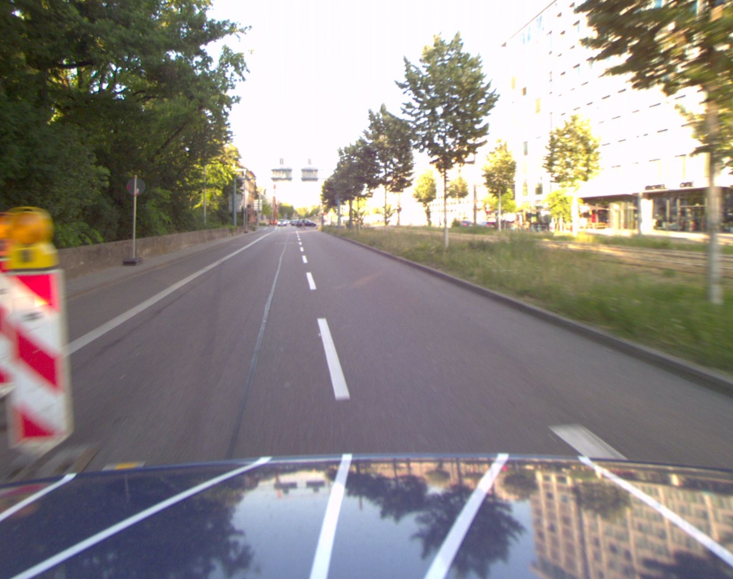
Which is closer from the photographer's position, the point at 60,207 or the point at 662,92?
the point at 662,92

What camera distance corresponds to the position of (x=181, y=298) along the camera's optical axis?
32.2 feet

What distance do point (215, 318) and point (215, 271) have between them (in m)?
7.27

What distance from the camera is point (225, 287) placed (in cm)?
1130

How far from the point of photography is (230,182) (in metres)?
43.3

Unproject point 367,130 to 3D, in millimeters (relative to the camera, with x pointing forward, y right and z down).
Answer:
(24327, 59, -8729)

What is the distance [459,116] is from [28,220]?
12.5 meters

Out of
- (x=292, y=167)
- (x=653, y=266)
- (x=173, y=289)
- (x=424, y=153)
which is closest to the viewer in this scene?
(x=173, y=289)

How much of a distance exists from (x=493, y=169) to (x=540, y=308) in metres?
31.3

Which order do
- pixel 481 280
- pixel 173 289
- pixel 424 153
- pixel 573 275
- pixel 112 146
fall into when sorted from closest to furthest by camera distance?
pixel 481 280
pixel 573 275
pixel 173 289
pixel 424 153
pixel 112 146

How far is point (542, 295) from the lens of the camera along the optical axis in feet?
25.3

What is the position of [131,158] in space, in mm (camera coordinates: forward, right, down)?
(18611, -9995, -5594)

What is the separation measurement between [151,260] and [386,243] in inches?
383

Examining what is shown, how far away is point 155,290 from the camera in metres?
11.0

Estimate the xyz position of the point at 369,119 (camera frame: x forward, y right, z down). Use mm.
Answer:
(24232, 160, -9367)

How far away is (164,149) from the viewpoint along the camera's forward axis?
2124cm

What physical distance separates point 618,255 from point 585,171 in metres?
11.8

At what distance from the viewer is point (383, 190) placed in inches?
984

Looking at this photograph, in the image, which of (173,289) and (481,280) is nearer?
(481,280)

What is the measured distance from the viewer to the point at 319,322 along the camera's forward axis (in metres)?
7.45

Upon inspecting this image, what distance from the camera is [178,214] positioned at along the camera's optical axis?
26523mm

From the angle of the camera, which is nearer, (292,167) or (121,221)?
(121,221)

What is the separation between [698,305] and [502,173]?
103 ft
